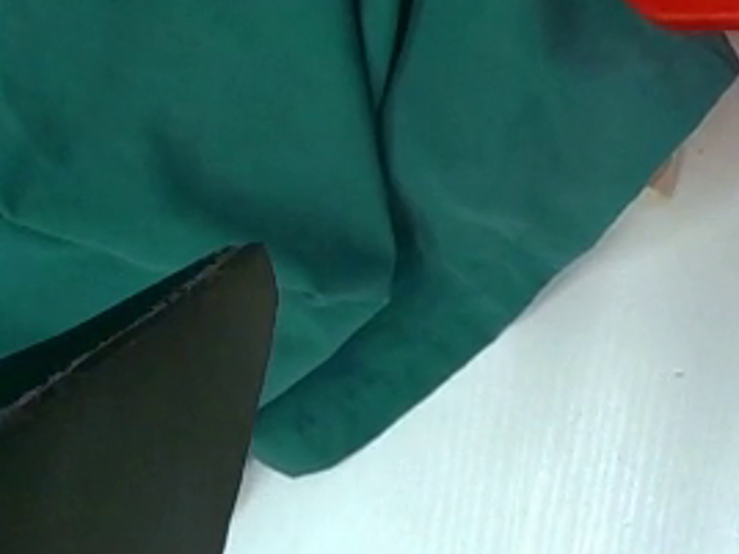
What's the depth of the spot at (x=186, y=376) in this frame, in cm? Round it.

~13 centimeters

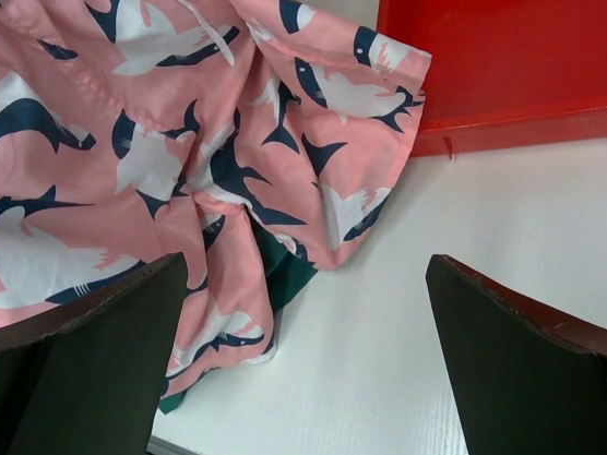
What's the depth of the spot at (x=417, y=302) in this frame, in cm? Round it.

~42 centimeters

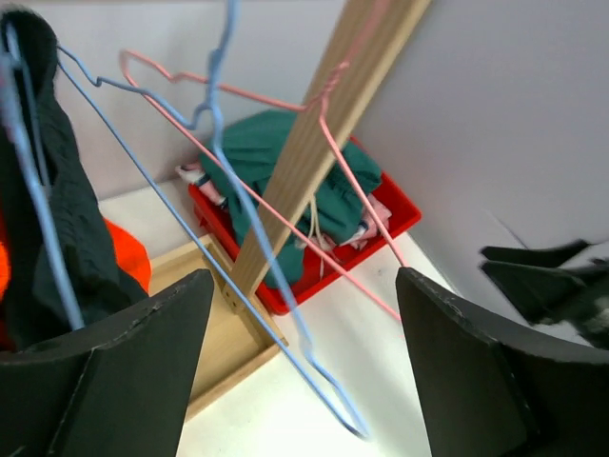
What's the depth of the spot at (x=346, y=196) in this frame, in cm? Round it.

~76 centimeters

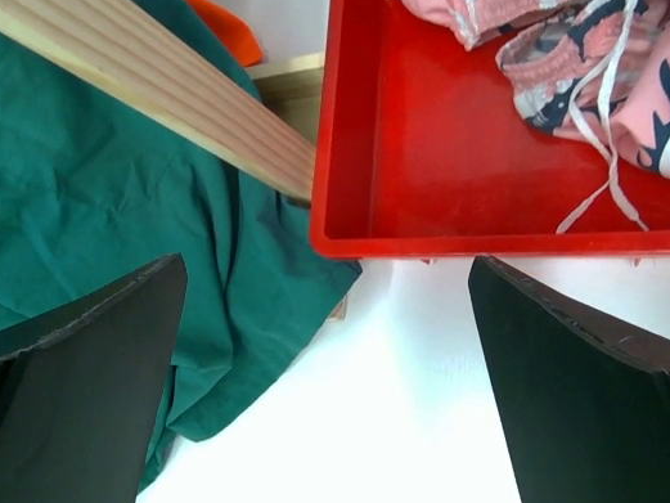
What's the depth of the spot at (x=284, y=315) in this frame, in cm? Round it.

~39 centimeters

